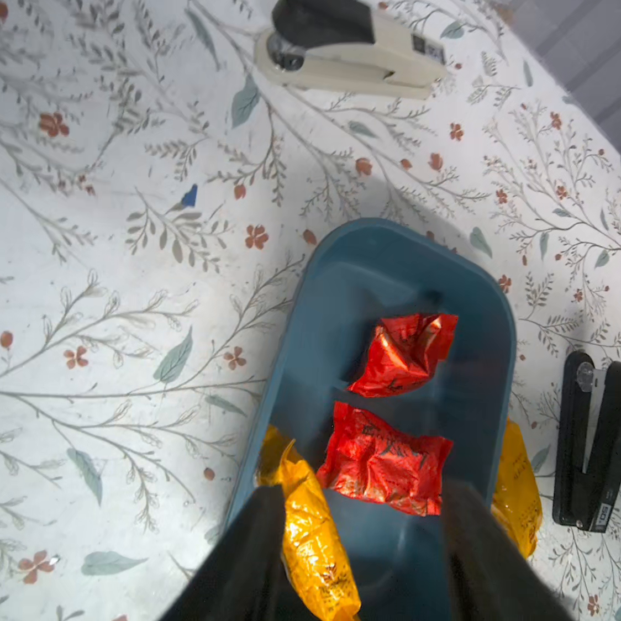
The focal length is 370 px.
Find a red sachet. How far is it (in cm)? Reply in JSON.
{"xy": [382, 466], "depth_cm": 24.9}
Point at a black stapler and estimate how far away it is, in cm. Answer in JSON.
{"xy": [603, 396], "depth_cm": 34.8}
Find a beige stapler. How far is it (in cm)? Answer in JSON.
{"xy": [338, 47], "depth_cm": 25.8}
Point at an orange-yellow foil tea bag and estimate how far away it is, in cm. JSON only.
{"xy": [312, 548], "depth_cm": 20.2}
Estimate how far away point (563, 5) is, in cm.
39.8
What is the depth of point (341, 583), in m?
0.204
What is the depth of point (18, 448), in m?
0.199
